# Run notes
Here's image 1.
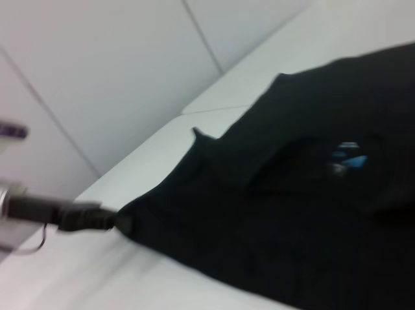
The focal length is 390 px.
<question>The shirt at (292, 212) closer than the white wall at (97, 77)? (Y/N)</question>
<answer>Y</answer>
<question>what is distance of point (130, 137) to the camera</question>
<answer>Somewhere near 91.1 cm.</answer>
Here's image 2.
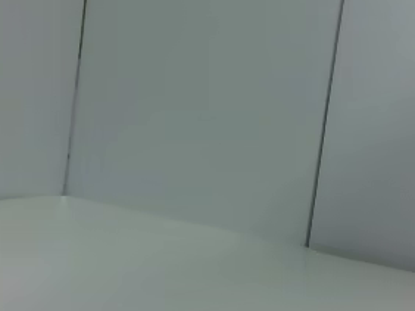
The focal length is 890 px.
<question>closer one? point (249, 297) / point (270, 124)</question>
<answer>Point (249, 297), it seems.</answer>
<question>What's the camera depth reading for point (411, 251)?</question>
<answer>About 105.0 cm from the camera.</answer>
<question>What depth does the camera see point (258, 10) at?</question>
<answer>Roughly 113.1 cm.</answer>
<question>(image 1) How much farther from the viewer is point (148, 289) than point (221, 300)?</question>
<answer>Point (148, 289) is 6.8 cm farther back.</answer>
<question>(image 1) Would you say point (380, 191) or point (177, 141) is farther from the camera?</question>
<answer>Point (177, 141).</answer>
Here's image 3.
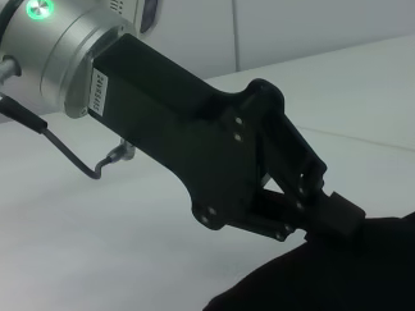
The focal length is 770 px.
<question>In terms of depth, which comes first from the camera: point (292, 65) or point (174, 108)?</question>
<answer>It looks like point (174, 108) is nearer.</answer>
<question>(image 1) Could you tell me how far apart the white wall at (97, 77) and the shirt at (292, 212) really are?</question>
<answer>Around 63.5 cm.</answer>
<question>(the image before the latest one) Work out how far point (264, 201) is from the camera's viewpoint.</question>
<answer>Maybe 113.4 cm.</answer>
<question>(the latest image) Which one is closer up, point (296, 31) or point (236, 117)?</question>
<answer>Should be point (236, 117).</answer>
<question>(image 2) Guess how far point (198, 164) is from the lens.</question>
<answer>It's 117.7 cm away.</answer>
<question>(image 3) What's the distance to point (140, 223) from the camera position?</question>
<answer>Around 51.9 cm.</answer>
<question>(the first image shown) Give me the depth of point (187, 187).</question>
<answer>It's about 52.0 cm away.</answer>
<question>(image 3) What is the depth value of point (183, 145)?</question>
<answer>About 35.7 cm from the camera.</answer>
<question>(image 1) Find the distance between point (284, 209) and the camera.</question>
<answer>37.2 cm or so.</answer>
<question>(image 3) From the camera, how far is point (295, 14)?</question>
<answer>Roughly 110.5 cm.</answer>
